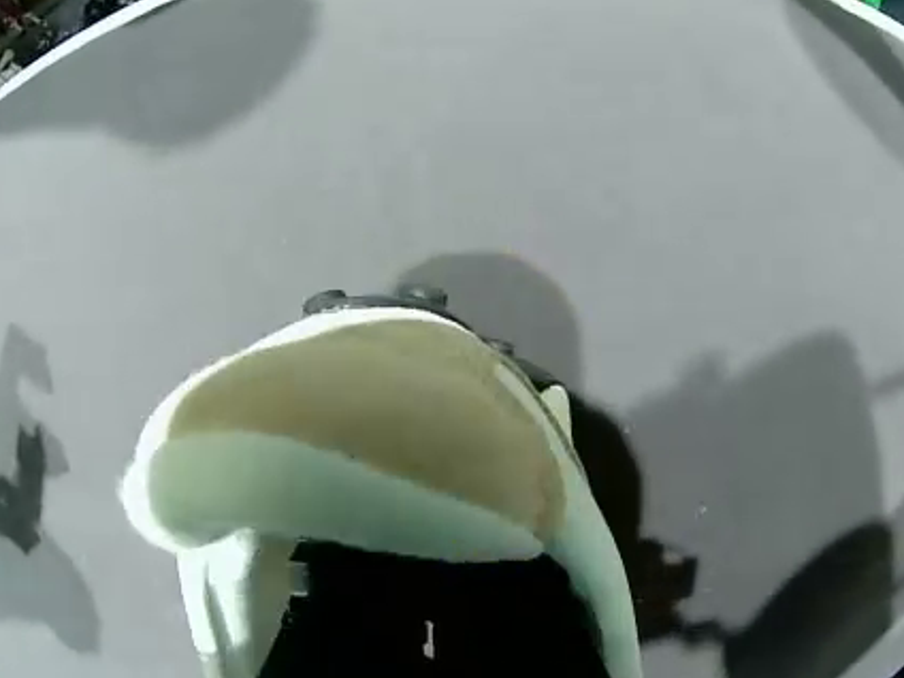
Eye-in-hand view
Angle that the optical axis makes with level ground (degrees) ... 80
